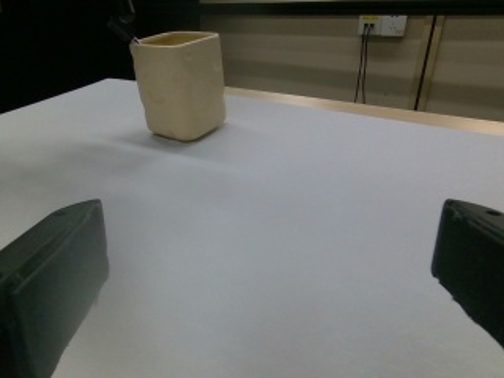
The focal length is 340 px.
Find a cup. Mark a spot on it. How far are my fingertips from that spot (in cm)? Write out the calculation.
Where the fingertips would meet: pixel (265, 214), depth ≈ 11.2 cm
Cup: pixel (177, 65), depth ≈ 34.8 cm
Ahead = object depth - fingertip depth = 34.8 - 11.2 = 23.6 cm
Right of the fingertips ≈ -7.1 cm
Down from the fingertips ≈ -13.5 cm
Straight-line distance = √(ahead² + right² + down²) = √(23.6² + (-7.1)² + (-13.5)²) = 28.1 cm
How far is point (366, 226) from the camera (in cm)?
25.3
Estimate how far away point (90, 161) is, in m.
0.377
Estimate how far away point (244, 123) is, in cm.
43.7
